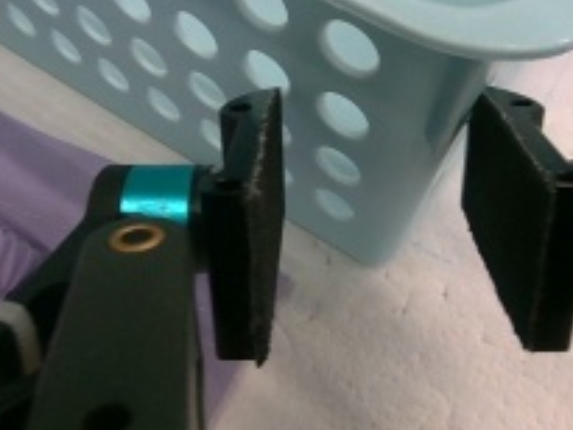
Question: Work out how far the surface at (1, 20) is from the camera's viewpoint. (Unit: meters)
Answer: ~0.161 meters

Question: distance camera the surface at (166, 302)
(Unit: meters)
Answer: ~0.064 meters

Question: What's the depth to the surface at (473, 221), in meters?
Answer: ~0.103 meters

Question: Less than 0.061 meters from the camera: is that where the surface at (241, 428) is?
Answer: nope

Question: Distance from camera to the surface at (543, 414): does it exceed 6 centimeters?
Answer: yep

